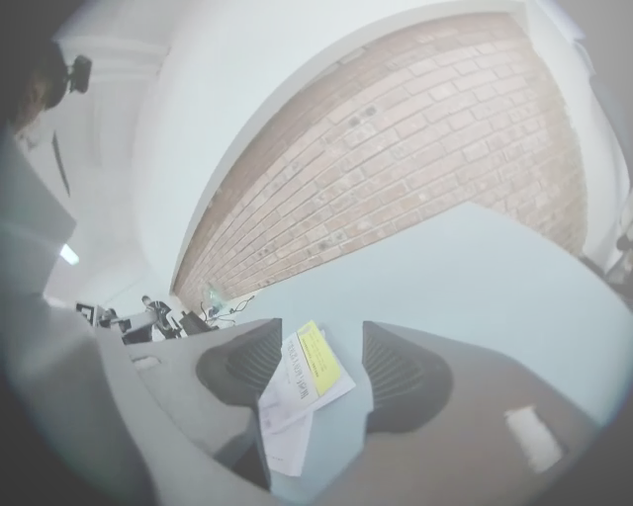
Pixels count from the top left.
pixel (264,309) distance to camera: 62.2 centimeters.
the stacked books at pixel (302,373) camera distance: 21.4 centimeters.
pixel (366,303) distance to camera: 32.2 centimeters.
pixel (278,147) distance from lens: 55.1 centimeters.
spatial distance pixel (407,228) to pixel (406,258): 19.8 centimeters.
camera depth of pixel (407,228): 52.0 centimeters.
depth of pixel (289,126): 49.6 centimeters.
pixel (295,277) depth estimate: 79.4 centimeters.
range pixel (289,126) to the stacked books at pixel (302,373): 76.9 centimeters.
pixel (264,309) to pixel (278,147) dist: 70.8 centimeters.
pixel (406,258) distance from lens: 38.1 centimeters.
